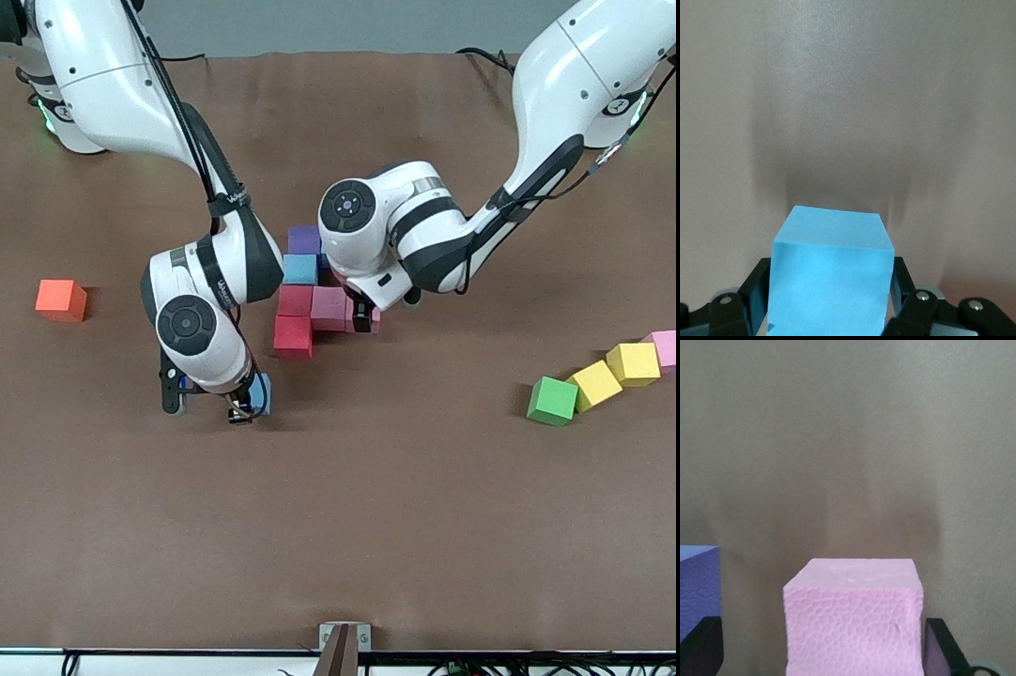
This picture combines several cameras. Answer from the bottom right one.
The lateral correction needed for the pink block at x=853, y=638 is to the right.
